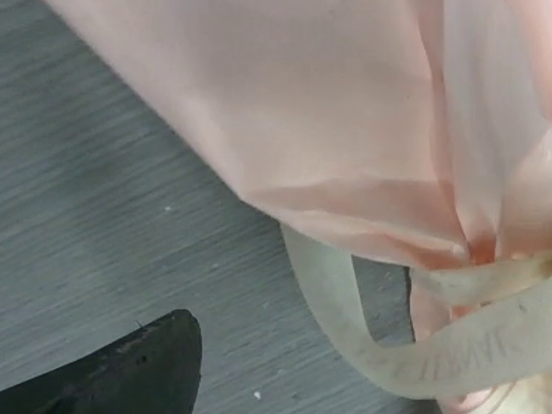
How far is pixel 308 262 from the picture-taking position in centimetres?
22.6

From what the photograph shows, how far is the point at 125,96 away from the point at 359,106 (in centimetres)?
9.4

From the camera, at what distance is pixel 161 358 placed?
0.128 m

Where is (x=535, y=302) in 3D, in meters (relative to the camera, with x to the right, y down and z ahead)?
(0.069, 0.025, 0.155)

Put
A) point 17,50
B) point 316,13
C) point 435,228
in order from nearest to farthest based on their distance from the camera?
1. point 316,13
2. point 435,228
3. point 17,50

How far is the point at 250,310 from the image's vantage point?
0.234 m

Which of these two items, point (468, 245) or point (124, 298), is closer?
point (468, 245)

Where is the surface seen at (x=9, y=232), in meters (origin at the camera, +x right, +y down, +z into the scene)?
(-0.090, 0.010, 0.232)

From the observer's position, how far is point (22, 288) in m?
0.236

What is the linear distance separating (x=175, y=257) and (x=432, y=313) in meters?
0.094

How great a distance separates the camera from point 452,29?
0.476 feet

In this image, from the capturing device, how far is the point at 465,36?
14.5 centimetres

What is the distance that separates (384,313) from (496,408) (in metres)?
0.058

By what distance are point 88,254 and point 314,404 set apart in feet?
0.329

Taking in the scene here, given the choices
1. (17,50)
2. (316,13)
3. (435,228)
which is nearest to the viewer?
(316,13)

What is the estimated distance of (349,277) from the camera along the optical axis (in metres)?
0.225

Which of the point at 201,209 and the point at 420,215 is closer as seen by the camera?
the point at 420,215

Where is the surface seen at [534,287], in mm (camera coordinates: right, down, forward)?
(69, 21, 155)

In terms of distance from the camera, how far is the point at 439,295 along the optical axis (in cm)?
18.4

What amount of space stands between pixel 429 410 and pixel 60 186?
0.160 meters

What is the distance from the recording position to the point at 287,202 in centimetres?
18.2

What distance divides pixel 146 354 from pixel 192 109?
0.072 m
